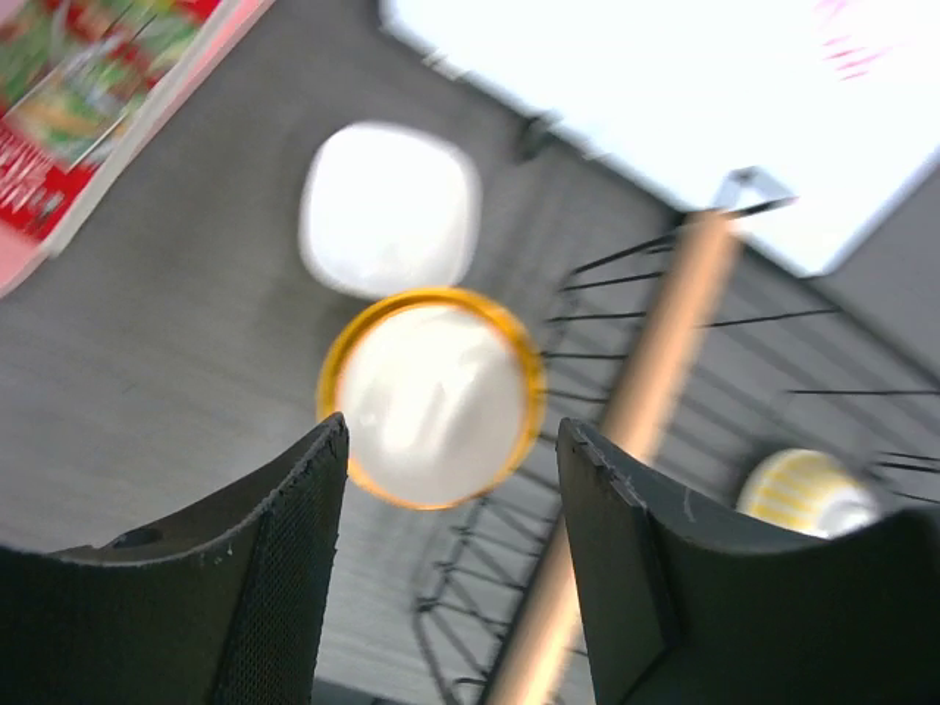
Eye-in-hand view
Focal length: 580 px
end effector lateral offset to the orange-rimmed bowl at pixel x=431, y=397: Left by 1.7 centimeters.
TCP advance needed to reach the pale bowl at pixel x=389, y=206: 22.8 centimeters.
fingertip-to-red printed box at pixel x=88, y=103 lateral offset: Left by 18.8 centimeters.
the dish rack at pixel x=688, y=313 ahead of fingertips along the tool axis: 8.5 centimeters.
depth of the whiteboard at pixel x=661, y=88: 38.5 centimeters.
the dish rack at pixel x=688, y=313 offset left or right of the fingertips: Right by 9.5 centimeters.
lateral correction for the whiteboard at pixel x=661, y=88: Right.
